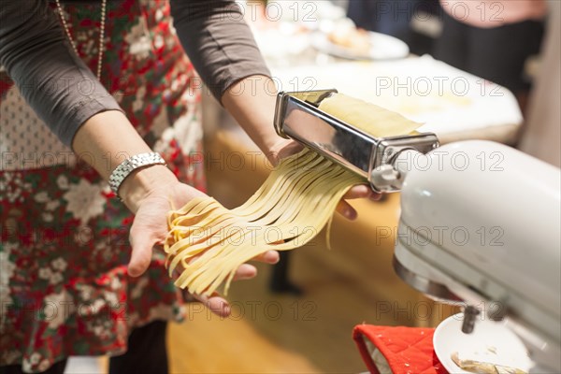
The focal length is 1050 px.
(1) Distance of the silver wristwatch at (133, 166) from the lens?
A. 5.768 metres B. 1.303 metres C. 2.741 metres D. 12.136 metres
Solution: B
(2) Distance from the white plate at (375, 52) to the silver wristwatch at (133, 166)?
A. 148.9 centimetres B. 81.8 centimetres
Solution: A
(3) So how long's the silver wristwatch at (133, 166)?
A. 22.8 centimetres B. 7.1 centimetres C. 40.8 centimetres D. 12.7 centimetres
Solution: B
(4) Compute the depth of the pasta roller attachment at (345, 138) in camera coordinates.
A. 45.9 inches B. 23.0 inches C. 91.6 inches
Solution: A
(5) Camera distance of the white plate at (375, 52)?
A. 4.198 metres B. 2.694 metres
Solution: B
